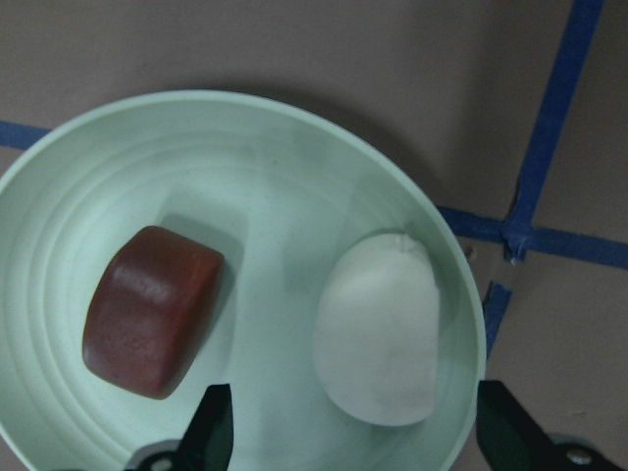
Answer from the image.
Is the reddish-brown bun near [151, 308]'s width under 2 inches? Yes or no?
yes

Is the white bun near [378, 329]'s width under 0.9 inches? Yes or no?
no

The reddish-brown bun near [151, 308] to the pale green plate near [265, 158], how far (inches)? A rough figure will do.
Estimated: 3 inches.

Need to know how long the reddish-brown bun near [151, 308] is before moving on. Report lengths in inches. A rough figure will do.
It's 2 inches long.

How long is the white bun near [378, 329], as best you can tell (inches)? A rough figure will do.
Approximately 3 inches.

